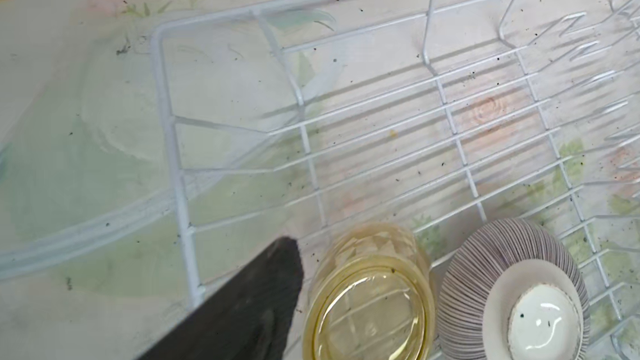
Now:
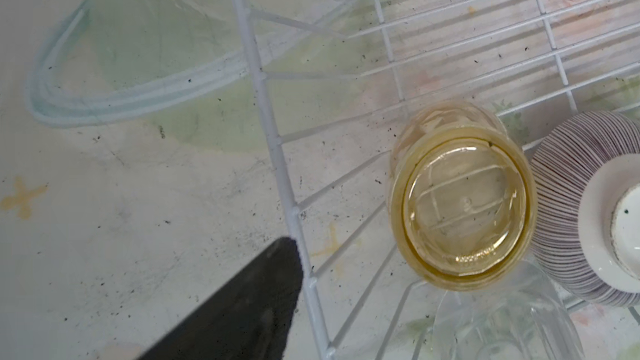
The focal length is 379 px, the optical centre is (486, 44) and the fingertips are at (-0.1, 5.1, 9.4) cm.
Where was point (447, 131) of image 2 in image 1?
[354, 263]
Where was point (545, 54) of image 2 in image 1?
[459, 169]
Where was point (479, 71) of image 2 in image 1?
[400, 190]
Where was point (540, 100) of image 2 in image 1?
[456, 213]
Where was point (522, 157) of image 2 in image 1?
[423, 279]
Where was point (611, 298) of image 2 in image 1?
out of view
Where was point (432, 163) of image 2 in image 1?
[343, 293]
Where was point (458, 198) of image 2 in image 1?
[366, 324]
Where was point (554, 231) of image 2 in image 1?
[463, 343]
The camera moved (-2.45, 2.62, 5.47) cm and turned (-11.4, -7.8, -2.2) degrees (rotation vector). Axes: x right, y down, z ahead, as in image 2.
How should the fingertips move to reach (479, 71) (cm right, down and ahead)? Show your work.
Match in image 1: (400, 190)
Lens distortion: small, but non-square pixels can throw off triangulation
Depth: about 28.2 cm
Right of the camera = (x - centre x) * depth / focal length = (479 - 486) * 28.2 / 379 = -0.5 cm
Down from the camera = (y - centre y) * depth / focal length = (71 - 44) * 28.2 / 379 = 2.0 cm
From the fingertips = (right, down, depth) - fingertips = (-0.5, 2.0, 28.2) - (-0.1, 5.1, 9.4) = (-0.4, -3.1, 18.8) cm
Between the fingers? no
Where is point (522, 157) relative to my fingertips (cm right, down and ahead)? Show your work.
Match in image 1: (423, 279)
Lens distortion: small
Without the rotation = (423, 279) rotated by (11.4, 7.8, 2.2) degrees = (472, 181)
Parallax in x = 472 - 522 = -50 px
Pixels from centre = 472 - 486 = -14 px
Depth = (focal length * move right - pixels from centre * move ahead) / parallax = (379 * (-2.45) - (-14) * 5.47) / (-50) = (-928.55 - (-76.58)) / (-50) = -851.97 / (-50) = 17.0 cm
Right of the camera: about 1.6 cm
Down from the camera: about 4.7 cm
From the fingertips = (right, down, depth) - fingertips = (1.6, 4.7, 17.0) - (-0.1, 5.1, 9.4) = (1.7, -0.4, 7.6) cm
Between the fingers? no
